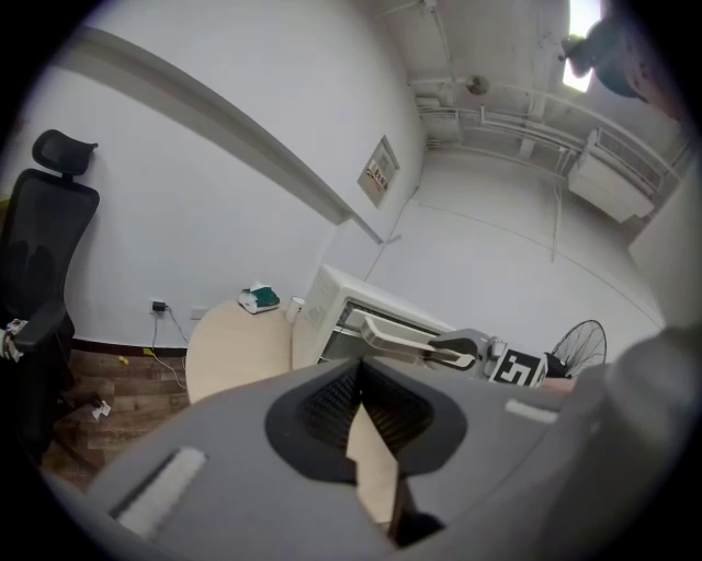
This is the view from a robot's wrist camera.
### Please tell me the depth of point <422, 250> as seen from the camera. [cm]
169.6 cm

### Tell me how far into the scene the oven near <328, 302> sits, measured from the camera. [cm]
30.9 cm

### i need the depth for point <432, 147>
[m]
1.762 m

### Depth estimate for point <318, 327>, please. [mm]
307 mm

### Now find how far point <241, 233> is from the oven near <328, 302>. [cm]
87.1 cm

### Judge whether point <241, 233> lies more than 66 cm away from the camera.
yes

